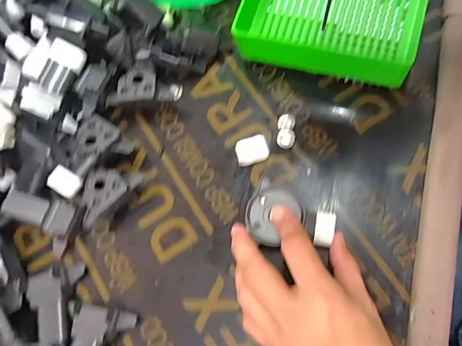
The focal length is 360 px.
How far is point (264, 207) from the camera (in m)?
0.27
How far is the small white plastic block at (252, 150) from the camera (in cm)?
30.5
